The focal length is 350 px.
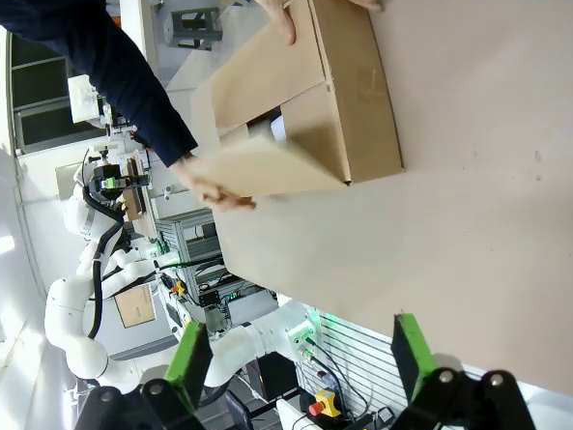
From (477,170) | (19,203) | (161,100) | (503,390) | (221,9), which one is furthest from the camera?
(19,203)

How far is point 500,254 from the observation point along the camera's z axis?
353 millimetres

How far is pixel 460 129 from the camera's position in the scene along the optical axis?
0.36 metres

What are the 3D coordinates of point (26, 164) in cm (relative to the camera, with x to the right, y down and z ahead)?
(-414.3, -85.1, 445.3)

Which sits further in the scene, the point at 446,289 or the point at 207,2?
the point at 207,2

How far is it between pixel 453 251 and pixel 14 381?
3.67m

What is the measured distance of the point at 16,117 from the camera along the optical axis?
4454 millimetres

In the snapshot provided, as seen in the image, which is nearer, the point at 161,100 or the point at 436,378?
the point at 436,378

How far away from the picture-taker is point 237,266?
3.431ft

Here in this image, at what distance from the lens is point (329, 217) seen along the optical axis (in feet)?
2.01

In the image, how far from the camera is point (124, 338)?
15.671 feet

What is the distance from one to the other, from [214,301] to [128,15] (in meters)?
2.03

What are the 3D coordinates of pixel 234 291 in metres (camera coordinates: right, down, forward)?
(-0.391, 0.569, 2.546)

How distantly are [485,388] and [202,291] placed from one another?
2.45 meters

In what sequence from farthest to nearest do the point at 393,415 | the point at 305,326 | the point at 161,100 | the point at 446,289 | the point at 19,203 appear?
the point at 19,203 > the point at 305,326 > the point at 393,415 > the point at 161,100 > the point at 446,289

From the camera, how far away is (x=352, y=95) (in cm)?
39.6

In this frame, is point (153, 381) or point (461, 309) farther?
point (461, 309)

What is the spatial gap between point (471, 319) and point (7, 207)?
5173 mm

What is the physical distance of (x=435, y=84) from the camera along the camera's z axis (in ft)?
1.23

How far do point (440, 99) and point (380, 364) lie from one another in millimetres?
652

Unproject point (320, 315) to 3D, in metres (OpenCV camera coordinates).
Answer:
(0.096, 0.282, 0.952)

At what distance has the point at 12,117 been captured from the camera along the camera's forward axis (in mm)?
4354

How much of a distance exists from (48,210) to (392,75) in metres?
5.67
